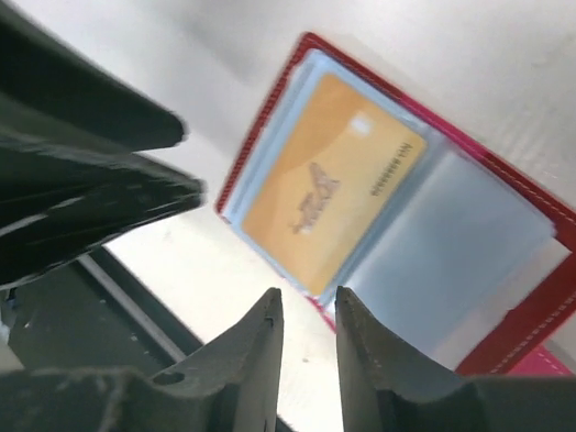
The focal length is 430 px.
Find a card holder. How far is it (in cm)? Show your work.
Pixel: (354, 189)
Edge pixels: (251, 129), (551, 330)
Size in pixels = √((551 − 251)² + (330 − 129)²) = 361 px
Real size ≈ 16.1 cm
Depth = focal length × real size / size in pixels = 430 × 16.1 / 361 = 19.2 cm
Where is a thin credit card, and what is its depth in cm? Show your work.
Pixel: (347, 154)
Edge pixels: (271, 256), (378, 106)
Size in pixels = √((378 − 271)² + (256 − 106)²) = 184 px
Real size ≈ 8.5 cm
Depth = focal length × real size / size in pixels = 430 × 8.5 / 184 = 19.9 cm
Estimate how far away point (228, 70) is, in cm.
22.2
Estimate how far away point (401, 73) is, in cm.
17.6
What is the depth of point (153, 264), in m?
0.275
